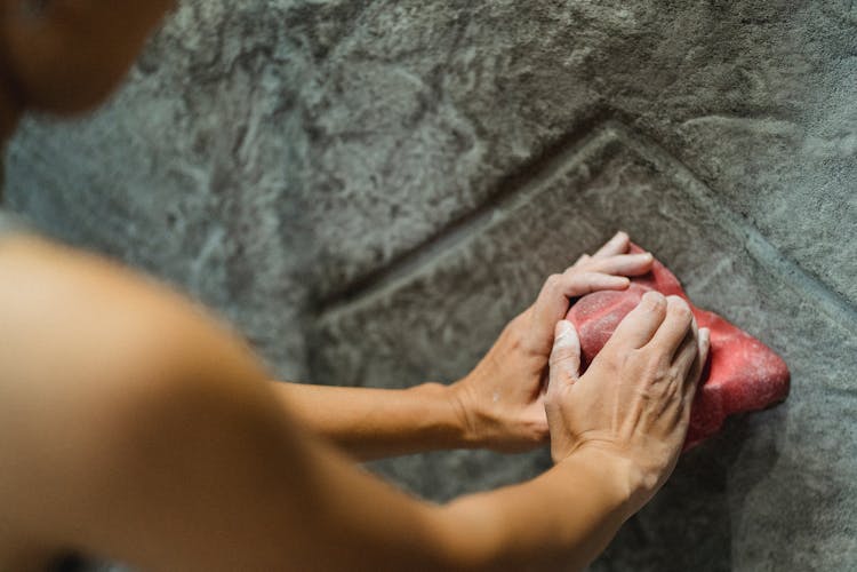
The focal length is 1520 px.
Give me the depth of the red climbing hold @ <727, 355>. [metres] 1.26
